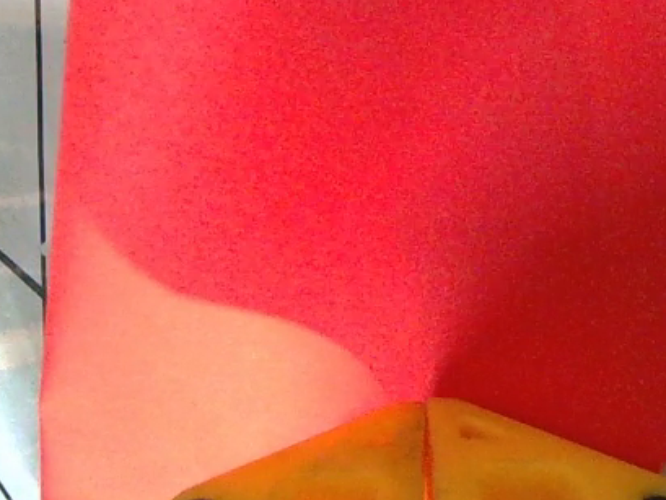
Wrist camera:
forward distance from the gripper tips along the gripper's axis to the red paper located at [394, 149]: 0.8 cm
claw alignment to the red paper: 0.5 cm left; 4.1 cm up
